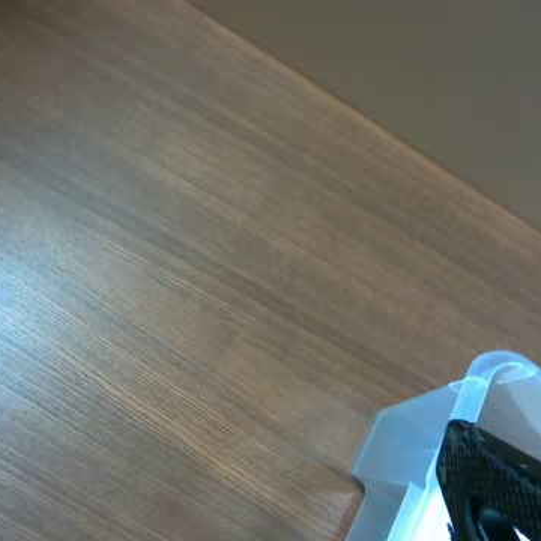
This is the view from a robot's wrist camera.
### How far must you still advance to be level with the container @ 505,397?
about 0.171 m

### Would you need to slide right to line up with the container @ 505,397?
yes

